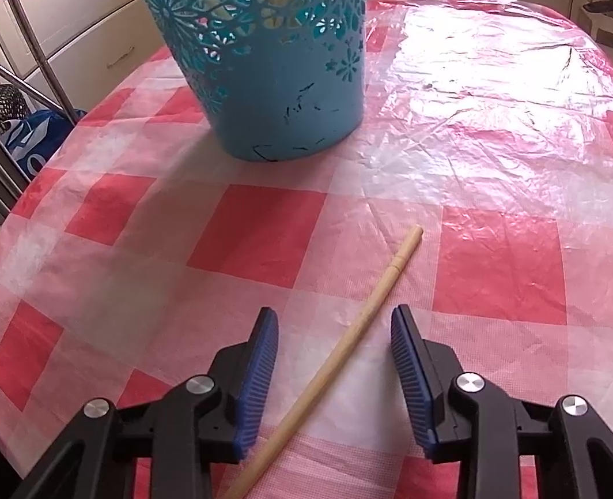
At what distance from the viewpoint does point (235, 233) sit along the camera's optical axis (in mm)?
171

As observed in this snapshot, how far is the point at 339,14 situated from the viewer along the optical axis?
0.14 m

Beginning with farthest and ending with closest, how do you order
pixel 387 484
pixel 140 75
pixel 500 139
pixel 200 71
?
pixel 140 75, pixel 500 139, pixel 200 71, pixel 387 484

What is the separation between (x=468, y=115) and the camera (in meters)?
0.19

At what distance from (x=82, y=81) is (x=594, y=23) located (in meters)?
1.53

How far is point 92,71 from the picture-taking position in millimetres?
957

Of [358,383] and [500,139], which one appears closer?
[358,383]

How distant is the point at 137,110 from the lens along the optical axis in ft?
0.90

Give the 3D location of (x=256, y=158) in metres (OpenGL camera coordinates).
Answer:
(-0.029, 0.051, -0.197)

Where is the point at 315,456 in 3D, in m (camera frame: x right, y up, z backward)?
(0.002, -0.069, -0.104)

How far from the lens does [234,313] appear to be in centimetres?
14.5

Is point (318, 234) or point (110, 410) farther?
point (318, 234)

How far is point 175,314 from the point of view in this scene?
14.9 cm

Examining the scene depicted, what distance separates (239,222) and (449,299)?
0.343ft

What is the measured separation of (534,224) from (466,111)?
0.09 metres

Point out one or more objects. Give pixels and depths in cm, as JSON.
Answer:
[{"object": "teal plastic basket", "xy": [269, 36], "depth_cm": 13.1}, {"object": "red-and-white checked tablecloth", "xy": [506, 248], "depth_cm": 13.5}]

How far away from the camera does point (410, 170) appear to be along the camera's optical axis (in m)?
0.17

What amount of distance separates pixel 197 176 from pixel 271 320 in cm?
11.9
